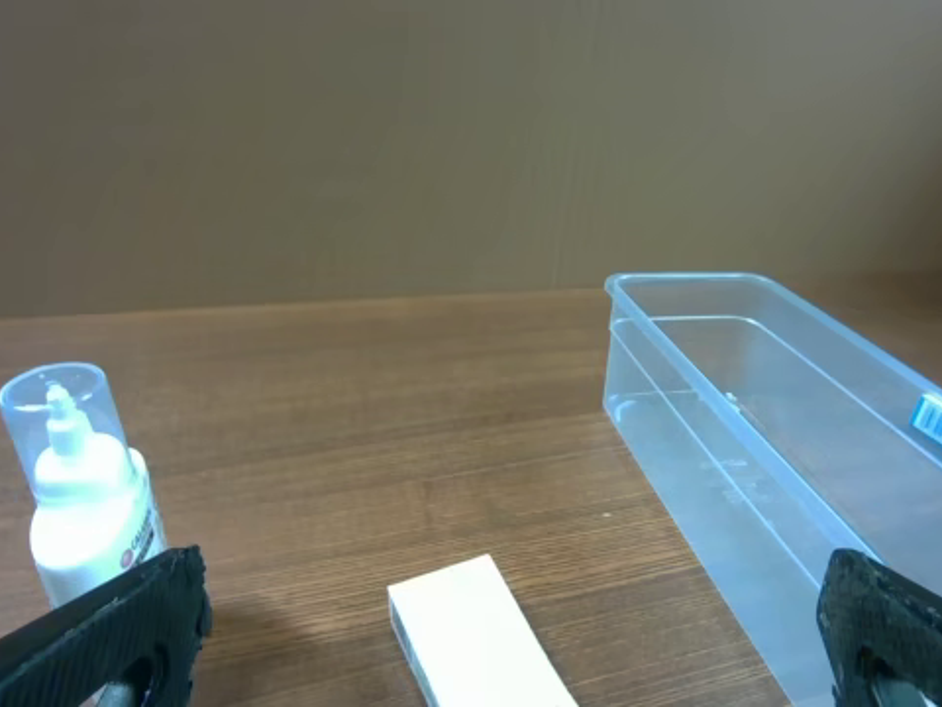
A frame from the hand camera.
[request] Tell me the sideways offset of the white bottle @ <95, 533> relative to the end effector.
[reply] Left: 5.4 inches.
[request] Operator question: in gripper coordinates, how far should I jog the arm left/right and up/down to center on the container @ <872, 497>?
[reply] Right: 8.4 inches / down: 6.8 inches.
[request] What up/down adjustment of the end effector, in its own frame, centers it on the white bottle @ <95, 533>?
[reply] Down: 2.8 inches.
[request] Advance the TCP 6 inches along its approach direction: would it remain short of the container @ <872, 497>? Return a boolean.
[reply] True
